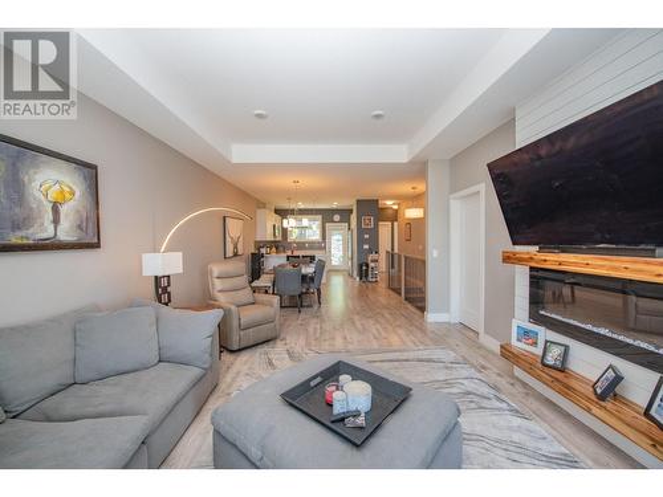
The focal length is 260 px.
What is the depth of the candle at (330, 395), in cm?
142.3
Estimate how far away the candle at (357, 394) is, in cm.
132.1
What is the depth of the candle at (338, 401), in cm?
130.2
